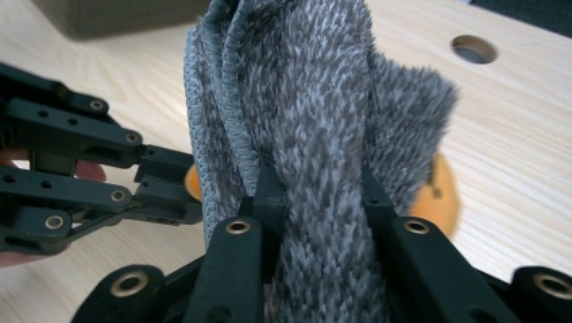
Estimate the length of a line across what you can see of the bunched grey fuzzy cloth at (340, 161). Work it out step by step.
Actual size ≈ 8.0 cm
Endpoints: (196, 161), (431, 161)
Size in the image = 431 - 196 = 235 px
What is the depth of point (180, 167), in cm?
14.6
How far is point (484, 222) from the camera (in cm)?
22.3
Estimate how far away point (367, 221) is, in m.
0.07
